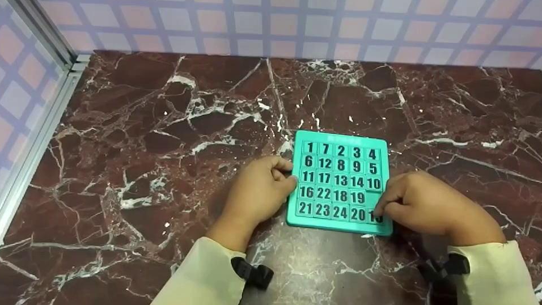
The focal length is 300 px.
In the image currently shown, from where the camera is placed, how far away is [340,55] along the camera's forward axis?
2.368 feet

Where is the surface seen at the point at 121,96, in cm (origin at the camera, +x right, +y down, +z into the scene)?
(-31.3, -11.8, 65.6)

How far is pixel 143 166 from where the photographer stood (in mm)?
574

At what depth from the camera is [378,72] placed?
701mm

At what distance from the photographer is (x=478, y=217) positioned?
1.254 ft

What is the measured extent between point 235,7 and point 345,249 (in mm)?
527

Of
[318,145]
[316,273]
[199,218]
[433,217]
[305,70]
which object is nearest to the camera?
[433,217]

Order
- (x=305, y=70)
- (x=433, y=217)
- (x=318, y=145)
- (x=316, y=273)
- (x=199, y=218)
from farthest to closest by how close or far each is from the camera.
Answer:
(x=305, y=70)
(x=318, y=145)
(x=199, y=218)
(x=316, y=273)
(x=433, y=217)

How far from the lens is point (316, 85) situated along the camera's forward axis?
2.233 ft

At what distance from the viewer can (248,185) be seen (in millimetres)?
465

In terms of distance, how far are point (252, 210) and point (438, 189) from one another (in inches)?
10.73

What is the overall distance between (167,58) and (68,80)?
22.0 centimetres

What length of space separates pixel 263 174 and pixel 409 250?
0.281 m

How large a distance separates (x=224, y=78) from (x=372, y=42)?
0.360 m

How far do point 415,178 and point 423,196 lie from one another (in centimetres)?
3.0

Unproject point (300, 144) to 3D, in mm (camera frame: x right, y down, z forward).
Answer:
(60, -15, 585)

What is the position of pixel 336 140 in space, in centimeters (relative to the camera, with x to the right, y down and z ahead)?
(13.1, -2.5, 58.8)

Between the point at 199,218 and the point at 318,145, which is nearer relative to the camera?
the point at 199,218

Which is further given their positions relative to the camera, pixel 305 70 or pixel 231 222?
pixel 305 70

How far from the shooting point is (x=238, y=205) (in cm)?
44.6

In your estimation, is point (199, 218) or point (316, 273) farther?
point (199, 218)

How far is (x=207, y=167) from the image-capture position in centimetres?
57.3

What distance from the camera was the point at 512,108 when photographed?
644 millimetres
